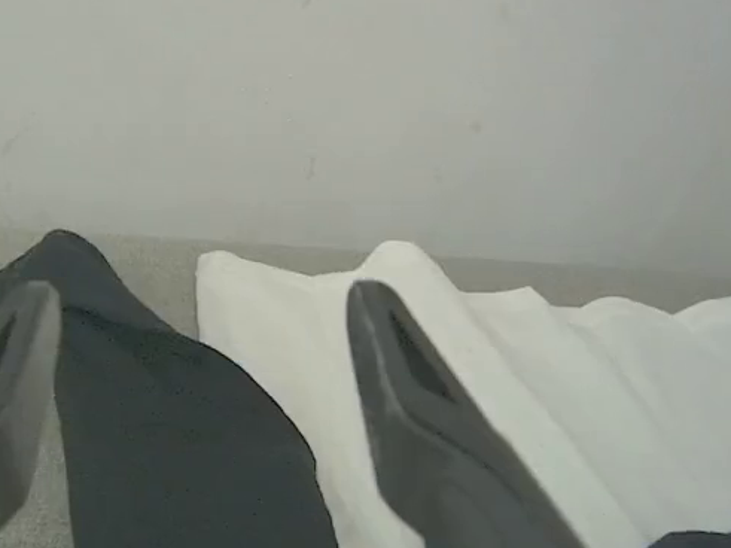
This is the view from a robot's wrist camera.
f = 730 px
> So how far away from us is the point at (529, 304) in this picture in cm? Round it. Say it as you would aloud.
forty-two centimetres
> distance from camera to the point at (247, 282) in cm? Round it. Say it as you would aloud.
thirty-eight centimetres
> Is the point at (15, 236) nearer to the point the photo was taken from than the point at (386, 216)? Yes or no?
yes
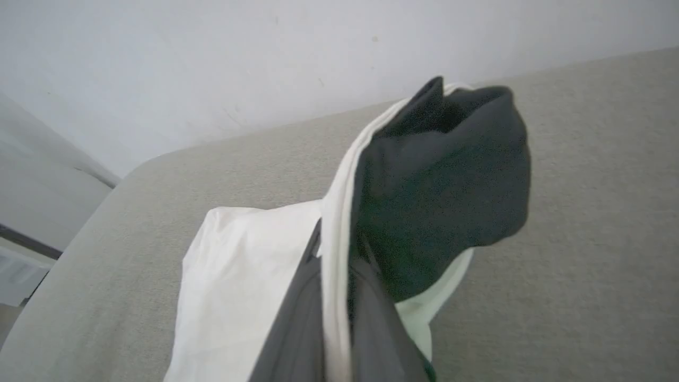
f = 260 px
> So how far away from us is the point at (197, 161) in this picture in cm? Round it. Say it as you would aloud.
forty-nine centimetres
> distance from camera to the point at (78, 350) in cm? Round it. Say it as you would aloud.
twenty-nine centimetres
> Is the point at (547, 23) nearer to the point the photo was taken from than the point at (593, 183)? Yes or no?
no
